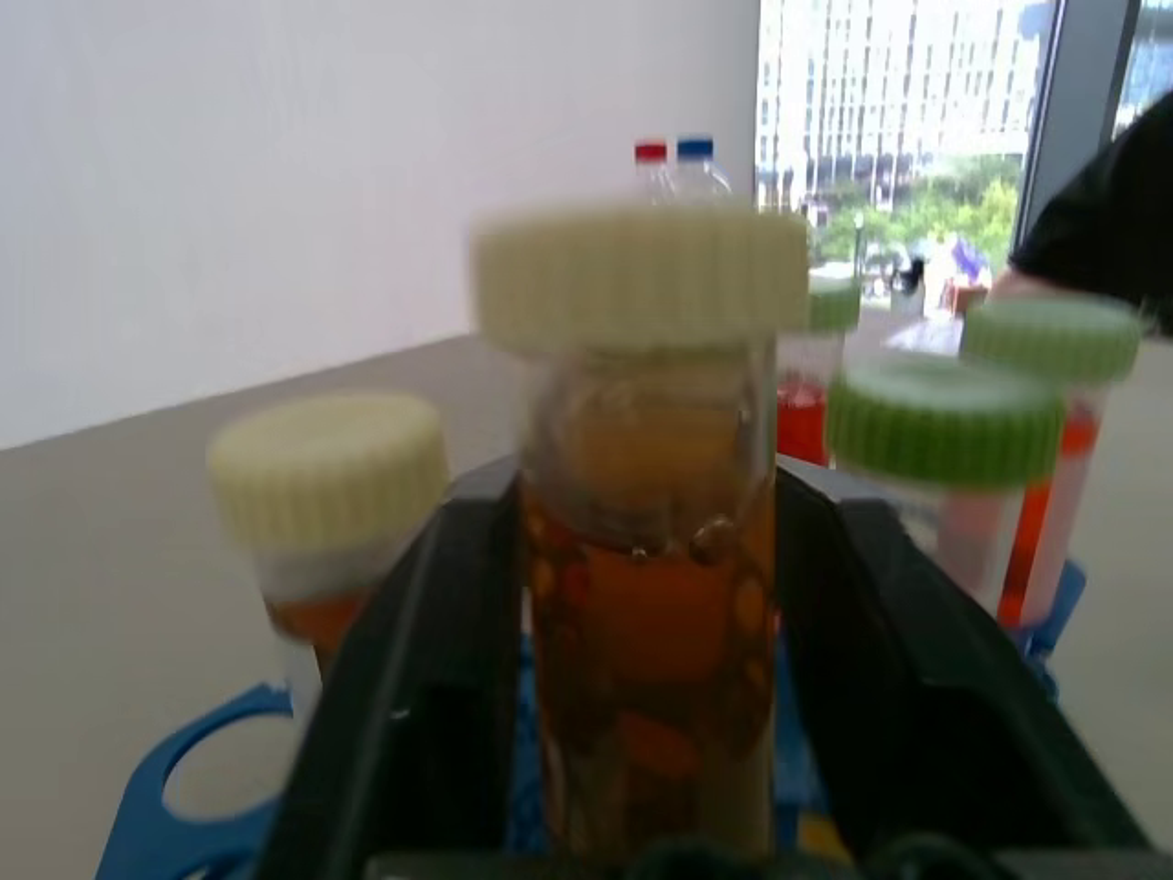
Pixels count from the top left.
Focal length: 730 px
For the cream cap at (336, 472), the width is 37 millimetres.
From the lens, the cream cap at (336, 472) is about 104 millimetres away.
